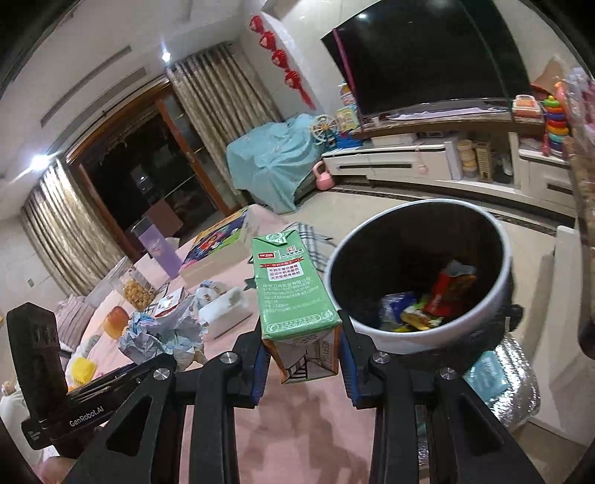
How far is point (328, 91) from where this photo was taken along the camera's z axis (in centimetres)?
163.8

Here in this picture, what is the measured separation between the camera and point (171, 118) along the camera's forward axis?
6.766 ft

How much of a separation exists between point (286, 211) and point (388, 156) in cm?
101.5

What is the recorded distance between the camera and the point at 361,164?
1500 millimetres

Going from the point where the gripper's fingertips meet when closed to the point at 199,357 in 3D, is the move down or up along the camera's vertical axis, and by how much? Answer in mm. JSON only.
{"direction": "down", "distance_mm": 51}

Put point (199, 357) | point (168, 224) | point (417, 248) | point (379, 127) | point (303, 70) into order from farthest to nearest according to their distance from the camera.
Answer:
point (168, 224)
point (303, 70)
point (379, 127)
point (417, 248)
point (199, 357)

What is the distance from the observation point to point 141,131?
234.7 centimetres

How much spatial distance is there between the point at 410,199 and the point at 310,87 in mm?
1354

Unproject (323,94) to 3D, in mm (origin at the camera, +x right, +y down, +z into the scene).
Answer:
(185, -1449, 1684)

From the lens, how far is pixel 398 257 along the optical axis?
0.309 m

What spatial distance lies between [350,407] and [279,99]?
2.923m

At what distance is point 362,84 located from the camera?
1131 mm

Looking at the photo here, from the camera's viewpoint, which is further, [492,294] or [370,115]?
[370,115]

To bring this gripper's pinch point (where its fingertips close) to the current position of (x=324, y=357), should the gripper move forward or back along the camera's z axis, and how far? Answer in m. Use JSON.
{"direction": "back", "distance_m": 0.031}

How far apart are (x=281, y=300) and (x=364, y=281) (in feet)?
0.714

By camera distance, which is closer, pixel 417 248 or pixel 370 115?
pixel 417 248

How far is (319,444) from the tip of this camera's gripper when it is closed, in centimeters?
11.0

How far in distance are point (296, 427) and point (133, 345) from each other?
0.506 ft

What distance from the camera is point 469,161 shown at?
2.776ft

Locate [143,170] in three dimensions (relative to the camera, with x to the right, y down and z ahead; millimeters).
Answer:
(-2387, -1281, 2656)

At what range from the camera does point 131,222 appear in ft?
9.435

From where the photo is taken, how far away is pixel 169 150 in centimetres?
274.7

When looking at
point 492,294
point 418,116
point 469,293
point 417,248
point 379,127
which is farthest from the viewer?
point 379,127

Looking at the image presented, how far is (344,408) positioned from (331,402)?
0.013 meters

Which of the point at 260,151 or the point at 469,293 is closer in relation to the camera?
the point at 469,293

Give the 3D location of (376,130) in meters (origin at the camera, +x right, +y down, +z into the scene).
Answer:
(0.455, -0.774, 1.209)

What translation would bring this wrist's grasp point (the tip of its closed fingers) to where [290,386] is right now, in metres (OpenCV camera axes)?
(-0.012, 0.086, 0.060)
